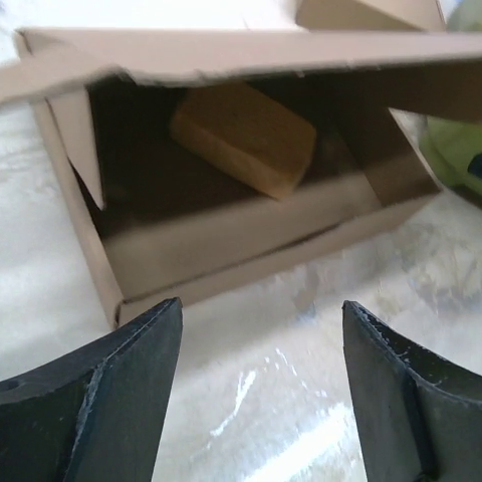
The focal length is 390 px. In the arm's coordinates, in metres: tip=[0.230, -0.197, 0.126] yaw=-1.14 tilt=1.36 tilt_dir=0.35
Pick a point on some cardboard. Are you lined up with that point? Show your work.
Cardboard: at (359, 17)
Going straight down, the gripper lands at: (202, 368)
Gap right in the picture ≈ 0.134 m
Gap up in the picture ≈ 0.391 m
Picture right, in the arm's axes = (cos(yaw), sin(yaw)) = (cos(-1.14), sin(-1.14)) = (0.418, -0.909)
Picture up, in the arm's axes = (-sin(yaw), cos(yaw)) = (0.909, 0.418)
Move = gap right × picture right + gap up × picture up = 0.134 × (0.418, -0.909) + 0.391 × (0.909, 0.418) = (0.411, 0.042) m
New position = tip + move = (0.230, -0.197) + (0.411, 0.042) = (0.641, -0.155) m
Distance to move = √(0.411² + 0.042²) = 0.413 m
Lined up (within 0.02 m)? 0.413 ≥ 0.02, so no
